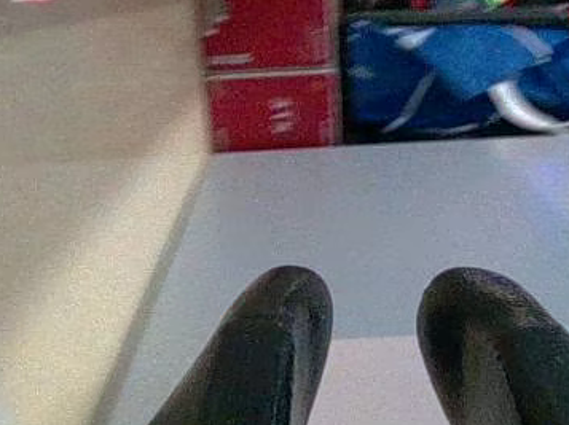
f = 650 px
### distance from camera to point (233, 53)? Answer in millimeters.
About 813 millimeters from the camera.

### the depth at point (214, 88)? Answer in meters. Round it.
It's 0.82 meters away.

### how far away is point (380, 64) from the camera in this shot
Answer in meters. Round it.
0.89 meters.

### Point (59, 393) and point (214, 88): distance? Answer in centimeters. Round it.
58 centimeters

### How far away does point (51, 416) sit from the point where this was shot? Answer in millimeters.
The camera is 282 millimeters from point (51, 416).

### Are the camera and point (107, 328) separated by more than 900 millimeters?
No.

